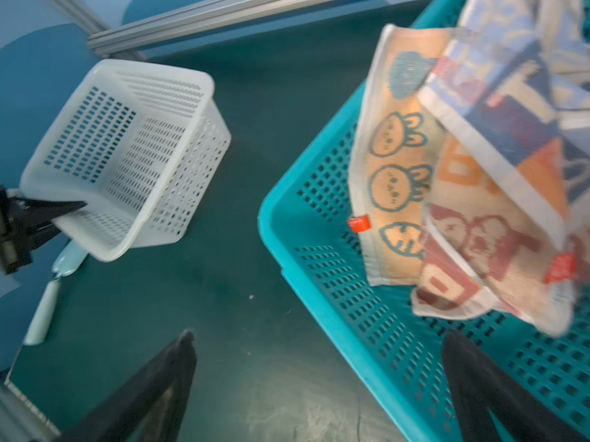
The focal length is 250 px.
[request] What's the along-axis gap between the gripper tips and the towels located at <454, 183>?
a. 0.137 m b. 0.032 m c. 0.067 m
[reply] a.
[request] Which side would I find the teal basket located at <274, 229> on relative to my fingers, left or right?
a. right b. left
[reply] b.
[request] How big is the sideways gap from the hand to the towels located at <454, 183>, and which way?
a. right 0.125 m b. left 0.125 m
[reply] a.
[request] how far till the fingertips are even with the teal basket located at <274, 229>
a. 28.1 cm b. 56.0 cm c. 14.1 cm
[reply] c.
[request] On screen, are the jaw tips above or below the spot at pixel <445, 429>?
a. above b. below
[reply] a.
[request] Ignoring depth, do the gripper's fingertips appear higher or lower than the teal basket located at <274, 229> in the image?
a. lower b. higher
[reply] a.
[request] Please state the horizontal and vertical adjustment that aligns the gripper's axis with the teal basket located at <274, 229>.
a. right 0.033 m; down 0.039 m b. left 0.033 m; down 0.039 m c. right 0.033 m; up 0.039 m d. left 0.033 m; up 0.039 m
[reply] b.
